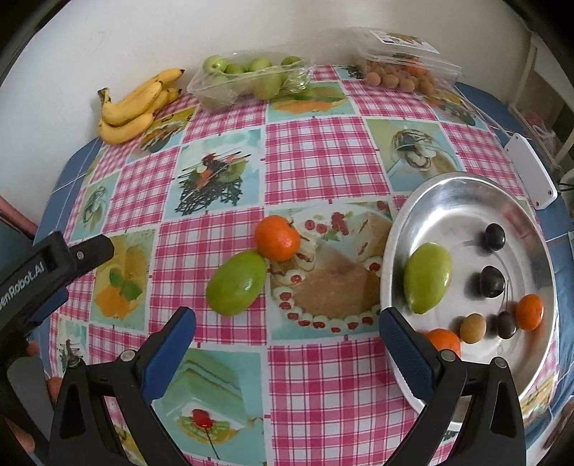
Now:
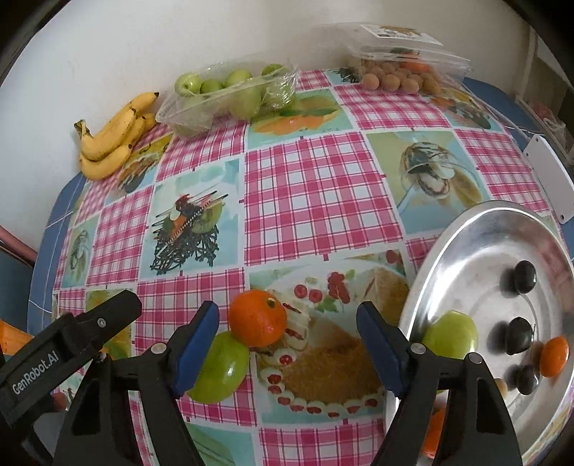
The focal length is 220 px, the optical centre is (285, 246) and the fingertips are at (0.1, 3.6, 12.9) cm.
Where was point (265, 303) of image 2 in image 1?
[285, 223]
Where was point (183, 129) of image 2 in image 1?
[211, 102]
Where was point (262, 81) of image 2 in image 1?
[283, 70]
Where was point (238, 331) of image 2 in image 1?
[260, 245]
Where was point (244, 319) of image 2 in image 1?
[266, 236]
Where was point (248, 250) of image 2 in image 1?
[268, 194]
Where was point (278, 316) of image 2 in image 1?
[294, 235]
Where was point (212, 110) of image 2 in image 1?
[239, 88]
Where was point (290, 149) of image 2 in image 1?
[303, 125]
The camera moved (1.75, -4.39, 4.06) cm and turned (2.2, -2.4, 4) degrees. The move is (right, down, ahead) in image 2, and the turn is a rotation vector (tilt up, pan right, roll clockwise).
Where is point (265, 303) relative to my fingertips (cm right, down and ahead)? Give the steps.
Match in image 1: (285, 223)
Lens distortion: small
Corrected for the turn = (285, 223) rotated by (-2.2, 2.4, -4) degrees = (293, 231)
Parallax in y = 231 - 303 = -72 px
Pixels from centre = 231 - 246 = -15 px
Depth = (focal length · move down - pixels from centre · move ahead) / parallax = (220 · (-4.39) - (-15) · 4.06) / (-72) = (-965.8 - (-60.9)) / (-72) = -904.9 / (-72) = 12.6 cm
Right of the camera = (x - centre x) · depth / focal length = (265 - 285) · 12.6 / 220 = -1.1 cm
Down from the camera = (y - centre y) · depth / focal length = (303 - 246) · 12.6 / 220 = 3.3 cm
From the fingertips = (right, down, depth) - fingertips = (-1.1, 3.3, 12.6) - (0.1, 3.6, 12.9) = (-1.2, -0.3, -0.3) cm
Between the fingers? yes
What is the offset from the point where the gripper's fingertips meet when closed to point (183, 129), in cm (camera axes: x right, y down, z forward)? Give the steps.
Match in image 1: (211, 102)
Lens distortion: significant, but it mostly cancels in the depth
Corrected for the turn = (211, 102) rotated by (-2.2, 2.4, -4) degrees = (214, 121)
Parallax in x = 214 - 183 = 31 px
Pixels from centre = 214 - 285 = -71 px
Depth = (focal length · move right - pixels from centre · move ahead) / parallax = (220 · 1.75 - (-71) · 4.06) / 31 = (385 - (-288.26)) / 31 = 673.26 / 31 = 21.7 cm
Right of the camera ≈ -12.3 cm
Down from the camera ≈ -14.1 cm
From the fingertips = (right, down, depth) - fingertips = (-12.3, -14.1, 21.7) - (0.1, 3.6, 12.9) = (-12.4, -17.7, 8.8) cm
Between the fingers? no
